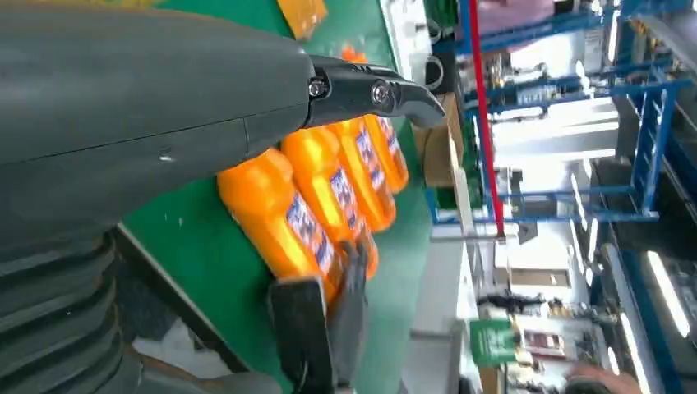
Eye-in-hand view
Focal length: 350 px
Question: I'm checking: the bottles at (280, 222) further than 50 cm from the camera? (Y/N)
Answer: N.

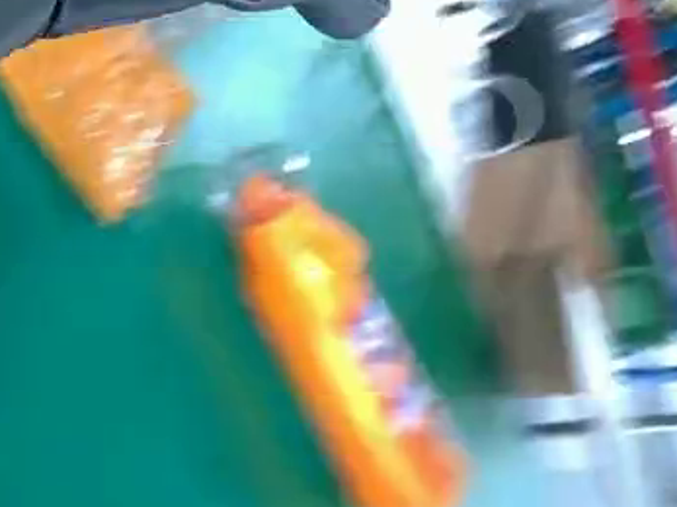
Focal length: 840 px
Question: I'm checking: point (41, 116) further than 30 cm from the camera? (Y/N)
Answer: Y.

